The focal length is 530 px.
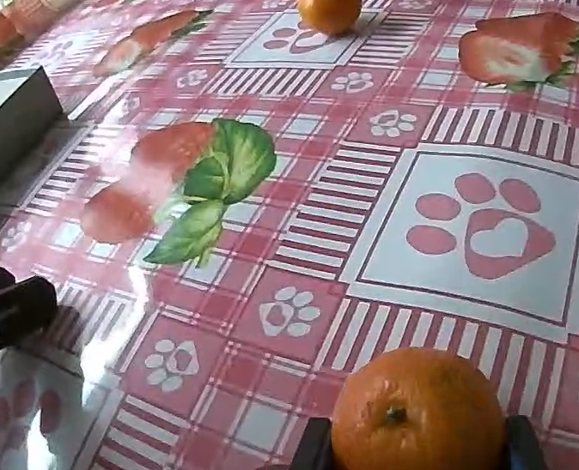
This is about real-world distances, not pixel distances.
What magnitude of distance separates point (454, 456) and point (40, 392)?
0.484ft

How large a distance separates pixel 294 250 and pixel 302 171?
0.130 ft

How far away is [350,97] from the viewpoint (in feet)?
0.768

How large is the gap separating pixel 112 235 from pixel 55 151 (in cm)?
10.6

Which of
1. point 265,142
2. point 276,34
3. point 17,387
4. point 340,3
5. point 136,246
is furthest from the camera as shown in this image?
point 276,34

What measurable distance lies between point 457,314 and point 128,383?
0.106 metres

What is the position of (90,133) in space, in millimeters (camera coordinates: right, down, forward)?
(-115, -59, 283)

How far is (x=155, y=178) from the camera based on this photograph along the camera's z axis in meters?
0.231

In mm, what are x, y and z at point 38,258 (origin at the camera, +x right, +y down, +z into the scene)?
(-115, 7, 222)

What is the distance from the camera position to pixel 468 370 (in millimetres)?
101

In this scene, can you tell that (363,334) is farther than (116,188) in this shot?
No

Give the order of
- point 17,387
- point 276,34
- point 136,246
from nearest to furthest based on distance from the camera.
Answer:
1. point 17,387
2. point 136,246
3. point 276,34

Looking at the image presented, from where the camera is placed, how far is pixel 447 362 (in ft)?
0.333

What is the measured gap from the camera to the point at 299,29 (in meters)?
0.300

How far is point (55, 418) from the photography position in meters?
0.161

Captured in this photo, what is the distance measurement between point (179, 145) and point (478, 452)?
0.645 feet

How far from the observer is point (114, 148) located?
0.859 ft

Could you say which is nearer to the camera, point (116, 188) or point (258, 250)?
point (258, 250)

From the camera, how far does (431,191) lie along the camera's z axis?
18.0cm

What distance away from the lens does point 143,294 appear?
0.186 meters

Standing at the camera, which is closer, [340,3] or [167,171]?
[167,171]

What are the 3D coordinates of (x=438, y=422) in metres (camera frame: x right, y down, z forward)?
(0.027, 0.035, 0.092)

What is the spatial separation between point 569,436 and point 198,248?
0.457 ft
